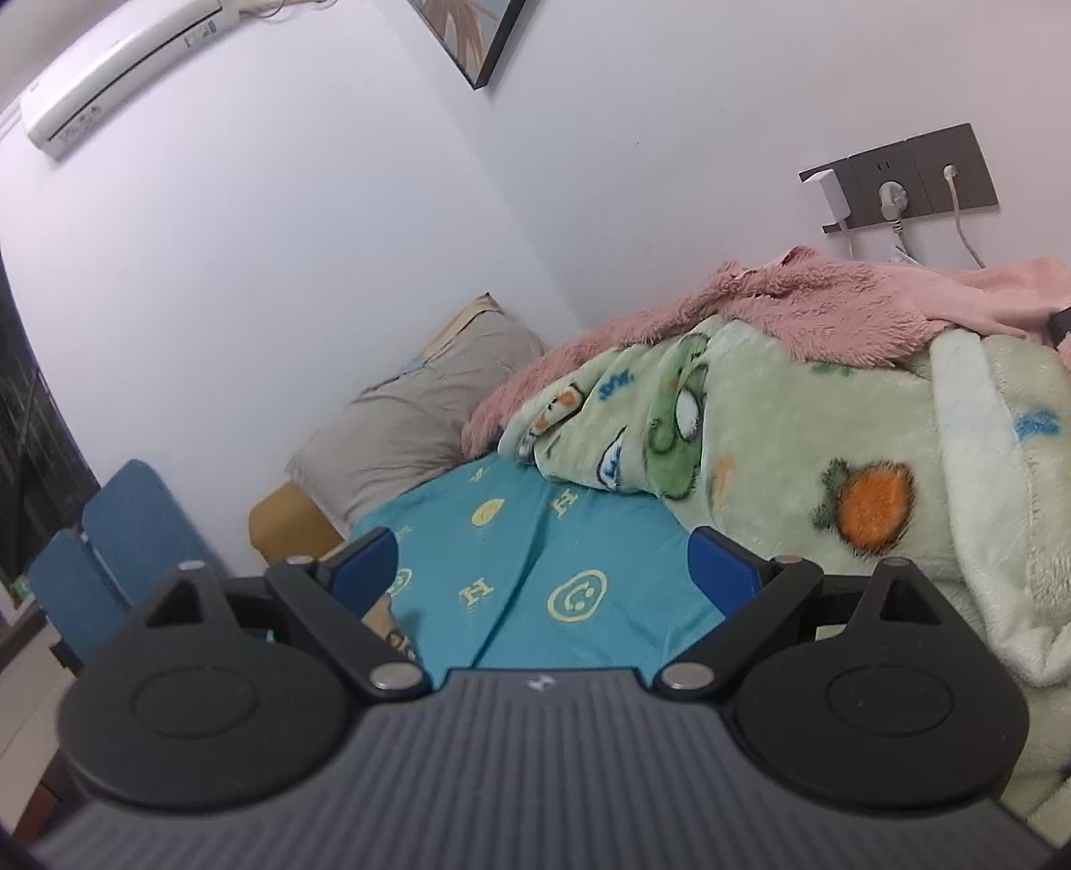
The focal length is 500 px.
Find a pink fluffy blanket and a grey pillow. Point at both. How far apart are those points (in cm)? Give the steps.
Pink fluffy blanket: at (831, 309), depth ≈ 34.4 cm
Grey pillow: at (395, 439), depth ≈ 111.5 cm
Difference across the image ≈ 58.8 cm
Depth difference = 111.5 - 34.4 = 77.1 cm
Straight-line distance = sqrt(difference across the image^2 + depth difference^2) = sqrt(58.8^2 + 77.1^2) = 97.0 cm
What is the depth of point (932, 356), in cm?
23.1
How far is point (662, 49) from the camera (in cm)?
55.4
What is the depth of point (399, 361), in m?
1.319
